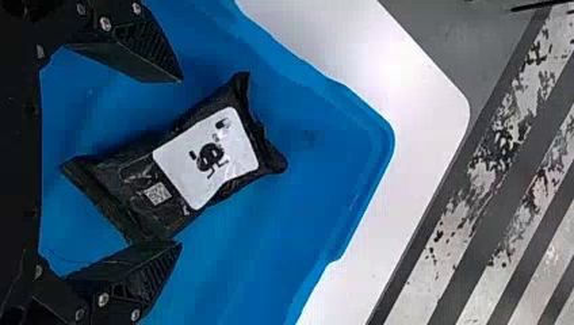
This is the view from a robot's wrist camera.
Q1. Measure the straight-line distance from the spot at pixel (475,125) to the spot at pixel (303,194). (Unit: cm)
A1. ~170.9cm

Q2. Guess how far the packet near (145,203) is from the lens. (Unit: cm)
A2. ~20.3cm

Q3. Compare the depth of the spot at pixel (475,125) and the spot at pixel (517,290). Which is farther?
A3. The spot at pixel (517,290)

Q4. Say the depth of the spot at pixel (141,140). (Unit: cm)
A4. ~20.2cm

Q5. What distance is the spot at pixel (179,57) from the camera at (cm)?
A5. ~21.9cm

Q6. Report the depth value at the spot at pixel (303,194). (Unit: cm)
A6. ~27.2cm

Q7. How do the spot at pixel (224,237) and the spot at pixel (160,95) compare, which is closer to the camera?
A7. The spot at pixel (160,95)

